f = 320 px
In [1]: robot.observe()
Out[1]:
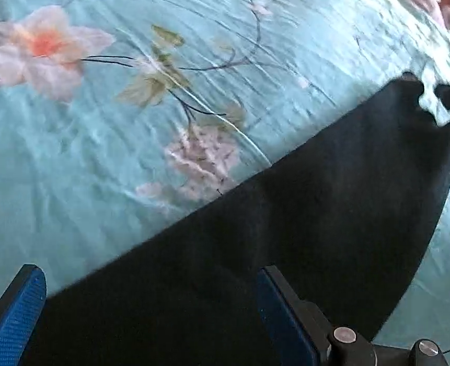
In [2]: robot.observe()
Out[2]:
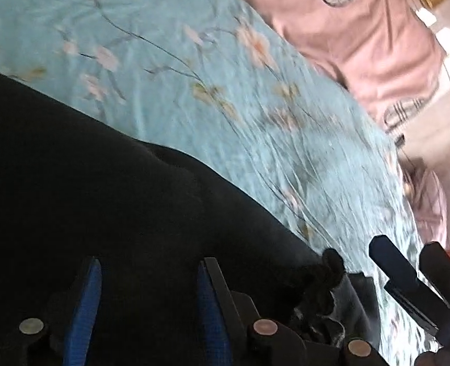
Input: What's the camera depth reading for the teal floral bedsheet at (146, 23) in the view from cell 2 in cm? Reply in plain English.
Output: Along the camera's viewing axis, the teal floral bedsheet at (146, 23) in the view from cell 2 is 32.1 cm out.
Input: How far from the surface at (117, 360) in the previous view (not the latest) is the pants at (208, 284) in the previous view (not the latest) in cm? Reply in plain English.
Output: distance from the pants at (208, 284) in the previous view (not the latest) to the surface at (117, 360) in the previous view (not the latest) is roughly 5.6 cm
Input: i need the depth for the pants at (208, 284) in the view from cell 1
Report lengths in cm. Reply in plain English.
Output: The distance between the camera and the pants at (208, 284) in the view from cell 1 comes out to 14.9 cm.
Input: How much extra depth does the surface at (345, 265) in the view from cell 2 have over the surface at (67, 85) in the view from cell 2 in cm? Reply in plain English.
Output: Taking the surface at (67, 85) in the view from cell 2 as the reference, the surface at (345, 265) in the view from cell 2 is farther away by 16.1 cm.
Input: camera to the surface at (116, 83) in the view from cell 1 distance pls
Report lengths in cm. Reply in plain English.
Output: By my estimate, the surface at (116, 83) in the view from cell 1 is 20.5 cm from the camera.
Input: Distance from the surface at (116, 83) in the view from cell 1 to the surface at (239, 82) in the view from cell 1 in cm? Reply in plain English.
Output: In the real scene, the surface at (239, 82) in the view from cell 1 and the surface at (116, 83) in the view from cell 1 are separated by 8.9 cm, point to point.
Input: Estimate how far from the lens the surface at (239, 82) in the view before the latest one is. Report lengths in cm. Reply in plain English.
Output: The depth of the surface at (239, 82) in the view before the latest one is 22.7 cm.
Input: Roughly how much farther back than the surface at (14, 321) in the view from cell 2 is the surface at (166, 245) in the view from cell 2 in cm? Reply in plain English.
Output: The surface at (166, 245) in the view from cell 2 sits deeper in the scene than the surface at (14, 321) in the view from cell 2, by 7.1 cm.
